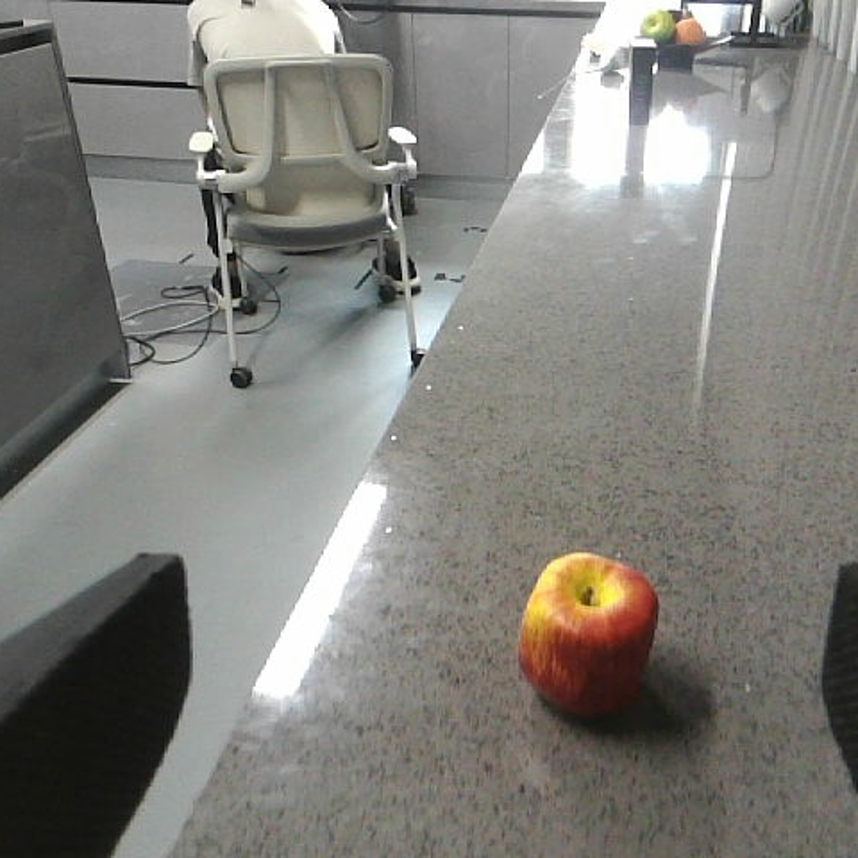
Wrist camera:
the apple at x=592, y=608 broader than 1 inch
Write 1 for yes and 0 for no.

1

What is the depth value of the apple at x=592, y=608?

17 inches

